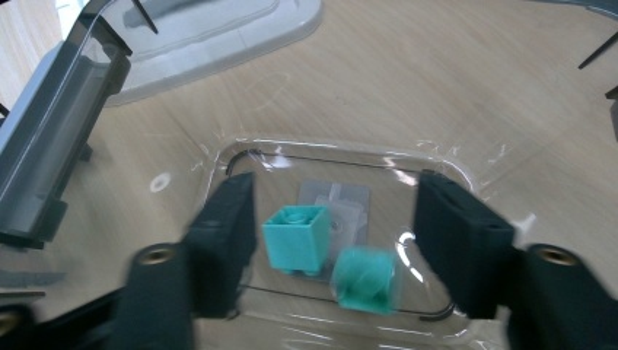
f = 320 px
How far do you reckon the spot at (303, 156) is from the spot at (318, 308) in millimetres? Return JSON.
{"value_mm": 110}
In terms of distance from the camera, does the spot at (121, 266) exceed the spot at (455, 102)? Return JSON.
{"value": false}
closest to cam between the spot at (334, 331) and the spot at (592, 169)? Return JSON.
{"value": "spot at (334, 331)"}
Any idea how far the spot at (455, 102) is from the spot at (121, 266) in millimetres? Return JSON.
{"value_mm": 286}
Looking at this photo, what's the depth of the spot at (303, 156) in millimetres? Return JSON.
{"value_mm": 247}
